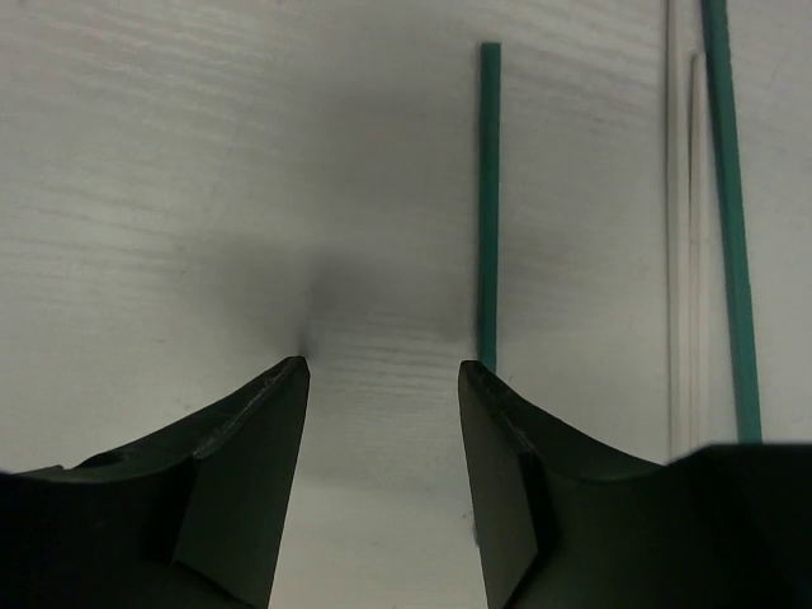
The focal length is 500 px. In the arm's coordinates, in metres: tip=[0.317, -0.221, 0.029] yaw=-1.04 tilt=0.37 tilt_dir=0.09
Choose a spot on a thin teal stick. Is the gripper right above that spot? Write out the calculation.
Thin teal stick: at (737, 303)
Spot straight below the gripper: (379, 354)
Offset right in the picture ≈ 0.116 m
Offset up in the picture ≈ 0.012 m
Picture right, in the arm's axes = (cos(yaw), sin(yaw)) = (cos(-1.04), sin(-1.04)) = (0.506, -0.862)
Picture up, in the arm's axes = (-sin(yaw), cos(yaw)) = (0.862, 0.506)
Move = offset right × picture right + offset up × picture up = 0.116 × (0.506, -0.862) + 0.012 × (0.862, 0.506) = (0.069, -0.094) m
Goal = tip + move = (0.317, -0.221) + (0.069, -0.094) = (0.386, -0.315) m
Distance to move = √(0.069² + (-0.094)²) = 0.117 m
Lined up (within 0.02 m)? 0.117 ≥ 0.02, so no
